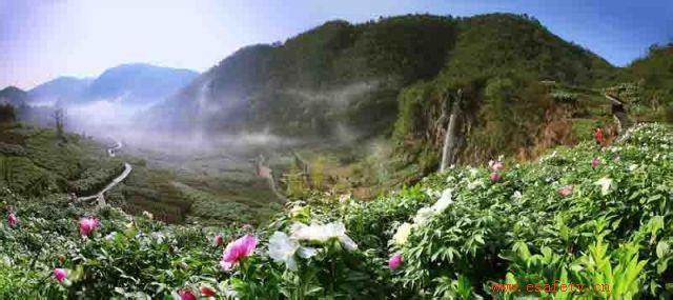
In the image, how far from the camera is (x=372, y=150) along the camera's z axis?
21719 millimetres

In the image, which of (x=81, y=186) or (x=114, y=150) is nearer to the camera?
(x=81, y=186)

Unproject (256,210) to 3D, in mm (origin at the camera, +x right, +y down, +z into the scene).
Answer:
(-2375, 1770, 16797)

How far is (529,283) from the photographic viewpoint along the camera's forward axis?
5.12 feet

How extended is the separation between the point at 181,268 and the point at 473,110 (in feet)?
48.7

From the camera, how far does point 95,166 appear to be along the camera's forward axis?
1709cm

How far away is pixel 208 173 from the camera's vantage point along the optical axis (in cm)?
2086

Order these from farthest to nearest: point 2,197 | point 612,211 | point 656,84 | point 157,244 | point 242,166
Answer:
1. point 242,166
2. point 656,84
3. point 2,197
4. point 157,244
5. point 612,211

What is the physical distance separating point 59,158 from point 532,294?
17184 millimetres

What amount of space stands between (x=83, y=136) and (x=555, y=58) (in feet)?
61.3

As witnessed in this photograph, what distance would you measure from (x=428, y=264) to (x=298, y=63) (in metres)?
29.4

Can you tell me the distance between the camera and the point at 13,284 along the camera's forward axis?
3.17 meters

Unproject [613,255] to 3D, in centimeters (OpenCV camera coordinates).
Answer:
(84, 32, 173)

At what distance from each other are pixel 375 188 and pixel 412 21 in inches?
594

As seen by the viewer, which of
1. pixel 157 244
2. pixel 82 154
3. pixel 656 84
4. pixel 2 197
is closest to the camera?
pixel 157 244

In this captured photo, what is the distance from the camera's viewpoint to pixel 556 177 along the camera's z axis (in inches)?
176

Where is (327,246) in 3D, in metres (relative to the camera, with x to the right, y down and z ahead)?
(-0.03, 0.29, 1.71)

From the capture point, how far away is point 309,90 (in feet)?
95.2

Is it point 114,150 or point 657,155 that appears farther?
point 114,150

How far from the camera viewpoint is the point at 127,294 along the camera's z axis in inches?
87.5

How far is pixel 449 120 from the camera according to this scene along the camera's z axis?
17.0 meters

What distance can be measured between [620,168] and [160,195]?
48.3 ft

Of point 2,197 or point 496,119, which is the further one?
point 496,119
